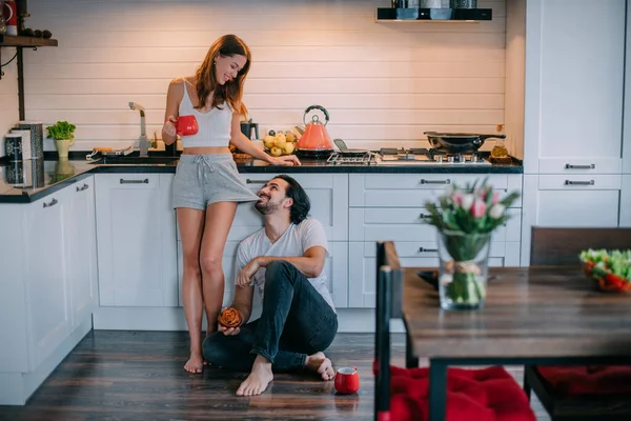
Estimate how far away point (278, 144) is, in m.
4.828
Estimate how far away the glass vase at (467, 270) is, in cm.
233.4
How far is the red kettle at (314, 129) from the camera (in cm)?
477.7
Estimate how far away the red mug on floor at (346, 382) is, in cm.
369.5
